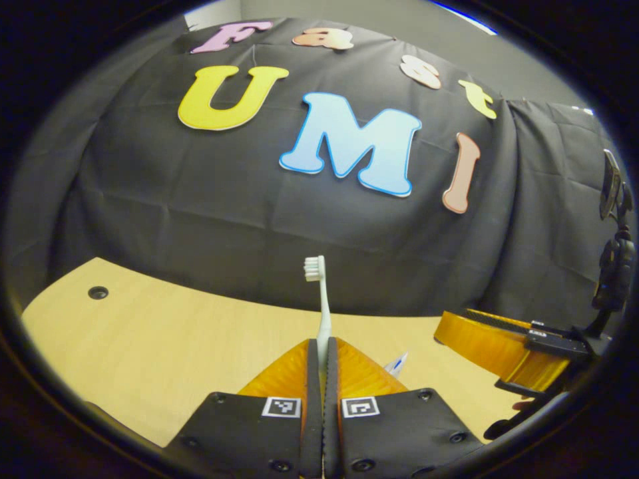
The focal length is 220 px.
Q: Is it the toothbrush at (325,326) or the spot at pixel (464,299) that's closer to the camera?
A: The toothbrush at (325,326) is closer to the camera.
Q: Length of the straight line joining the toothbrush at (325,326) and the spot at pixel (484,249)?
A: About 913 mm, straight-line.
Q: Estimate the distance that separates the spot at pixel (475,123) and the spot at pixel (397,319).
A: Around 954 mm.
